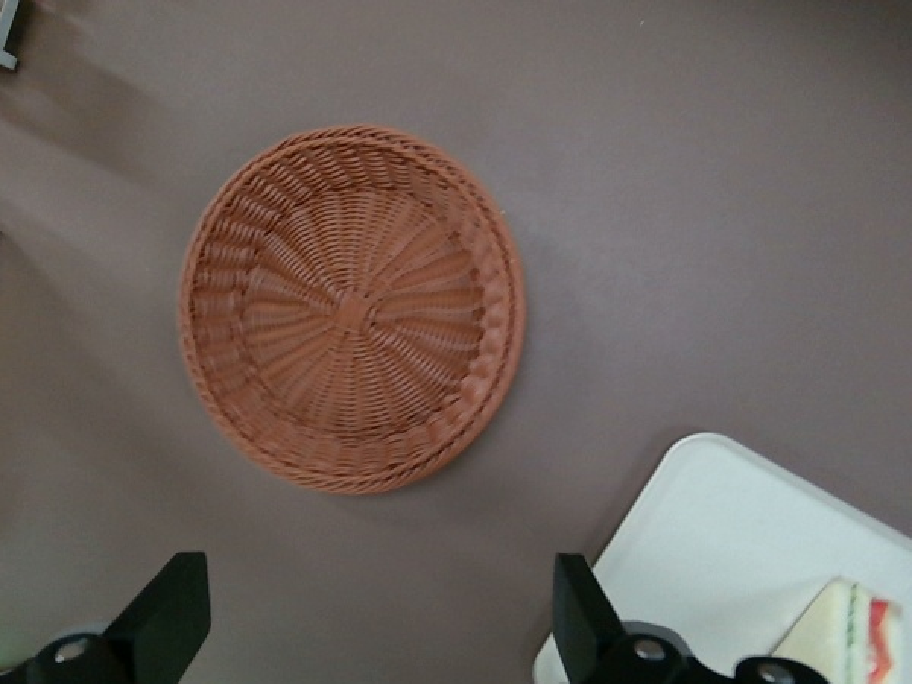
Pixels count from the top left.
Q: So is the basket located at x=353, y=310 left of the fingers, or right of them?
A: left
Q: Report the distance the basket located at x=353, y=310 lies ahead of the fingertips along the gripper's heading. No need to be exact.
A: ~0.36m
